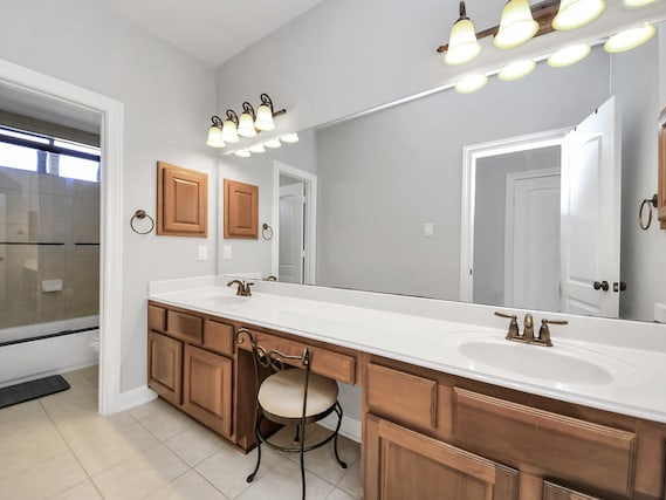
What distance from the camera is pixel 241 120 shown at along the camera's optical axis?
2.08 metres

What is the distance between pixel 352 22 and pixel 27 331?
3.85 metres

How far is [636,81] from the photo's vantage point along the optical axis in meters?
1.05

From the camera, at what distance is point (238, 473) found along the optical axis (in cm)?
144

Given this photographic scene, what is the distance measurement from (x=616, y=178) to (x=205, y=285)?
8.64ft

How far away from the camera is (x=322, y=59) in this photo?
182 cm

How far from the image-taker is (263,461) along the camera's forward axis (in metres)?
1.53

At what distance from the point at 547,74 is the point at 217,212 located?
2337mm

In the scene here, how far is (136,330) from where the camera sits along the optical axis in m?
2.07

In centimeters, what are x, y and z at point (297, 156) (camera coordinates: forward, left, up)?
(201, 25, 66)

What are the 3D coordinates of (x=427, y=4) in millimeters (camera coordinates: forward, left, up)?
(1419, -477, 1233)

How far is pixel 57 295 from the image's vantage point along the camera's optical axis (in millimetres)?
2999

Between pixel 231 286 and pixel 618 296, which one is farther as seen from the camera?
pixel 231 286

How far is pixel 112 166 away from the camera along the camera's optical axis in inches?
75.2

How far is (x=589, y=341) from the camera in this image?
107 centimetres

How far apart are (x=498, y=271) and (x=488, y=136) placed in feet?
2.14

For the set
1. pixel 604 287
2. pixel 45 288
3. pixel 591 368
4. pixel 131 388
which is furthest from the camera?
pixel 45 288

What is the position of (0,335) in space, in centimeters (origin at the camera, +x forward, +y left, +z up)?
(258, 298, -77)

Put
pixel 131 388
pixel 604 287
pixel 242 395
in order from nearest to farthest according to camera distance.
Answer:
pixel 604 287 → pixel 242 395 → pixel 131 388

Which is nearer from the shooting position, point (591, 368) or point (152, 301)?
point (591, 368)

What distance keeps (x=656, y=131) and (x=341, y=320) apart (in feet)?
4.67

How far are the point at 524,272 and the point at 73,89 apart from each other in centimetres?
275

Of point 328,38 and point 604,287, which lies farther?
point 328,38
